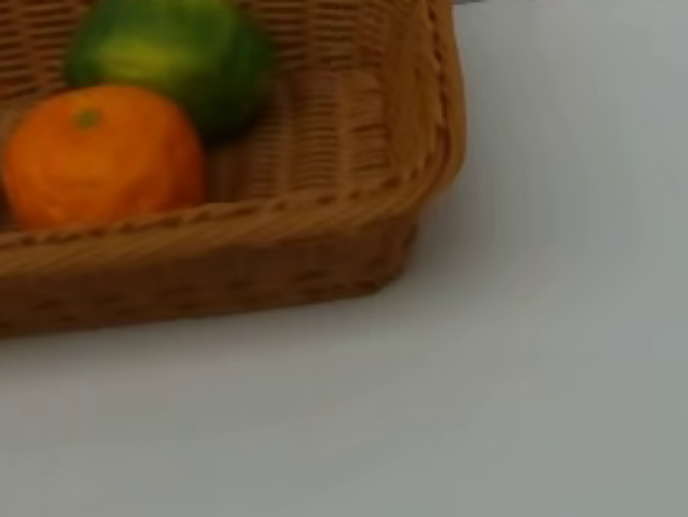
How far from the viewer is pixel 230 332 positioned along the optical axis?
549 millimetres

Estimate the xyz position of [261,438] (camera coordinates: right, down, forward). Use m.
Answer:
(-0.029, 0.063, 0.507)

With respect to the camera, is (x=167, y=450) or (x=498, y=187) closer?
(x=167, y=450)

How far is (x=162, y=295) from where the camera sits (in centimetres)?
53.2

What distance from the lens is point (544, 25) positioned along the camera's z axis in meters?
0.660

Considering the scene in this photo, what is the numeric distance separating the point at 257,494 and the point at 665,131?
231 millimetres

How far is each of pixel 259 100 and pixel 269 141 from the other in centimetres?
1.9

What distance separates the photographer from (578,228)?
1.834ft

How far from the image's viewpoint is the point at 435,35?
0.543 m

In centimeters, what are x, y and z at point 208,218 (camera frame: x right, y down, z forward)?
(-4.5, -1.3, 49.3)

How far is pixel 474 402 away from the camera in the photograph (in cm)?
50.3

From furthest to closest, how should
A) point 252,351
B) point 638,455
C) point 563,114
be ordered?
point 563,114 → point 252,351 → point 638,455

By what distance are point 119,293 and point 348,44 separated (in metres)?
0.173

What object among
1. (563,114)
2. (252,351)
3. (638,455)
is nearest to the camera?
(638,455)

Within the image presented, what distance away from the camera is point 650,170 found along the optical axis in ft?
1.892

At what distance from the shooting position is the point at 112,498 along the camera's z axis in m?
0.498

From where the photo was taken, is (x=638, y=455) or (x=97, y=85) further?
(x=97, y=85)

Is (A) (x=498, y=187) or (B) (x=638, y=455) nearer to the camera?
(B) (x=638, y=455)

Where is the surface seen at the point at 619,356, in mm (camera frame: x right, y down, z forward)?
(97, 34, 508)

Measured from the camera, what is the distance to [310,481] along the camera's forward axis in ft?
1.604

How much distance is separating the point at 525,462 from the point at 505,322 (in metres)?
0.066

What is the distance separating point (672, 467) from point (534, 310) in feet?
0.290

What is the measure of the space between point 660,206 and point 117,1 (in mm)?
229
